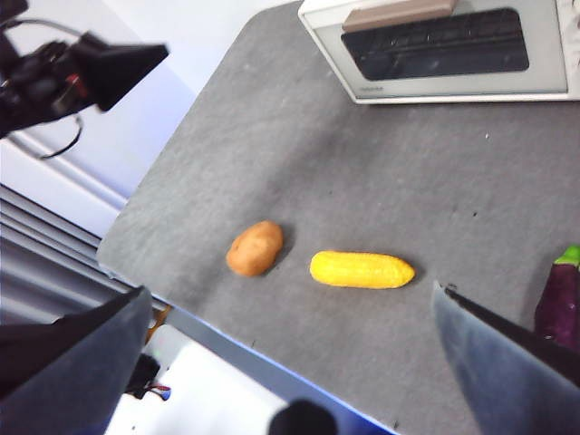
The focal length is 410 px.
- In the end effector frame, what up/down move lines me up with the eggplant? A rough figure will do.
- Around 13 cm down, I think.
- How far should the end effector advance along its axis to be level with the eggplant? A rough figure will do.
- Close to 19 cm.
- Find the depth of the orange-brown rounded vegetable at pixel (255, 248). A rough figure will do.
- Estimated at 58 cm.
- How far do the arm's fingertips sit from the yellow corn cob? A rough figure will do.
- About 36 cm from the yellow corn cob.
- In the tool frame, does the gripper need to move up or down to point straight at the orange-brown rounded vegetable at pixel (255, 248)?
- It's down in the gripper's frame.
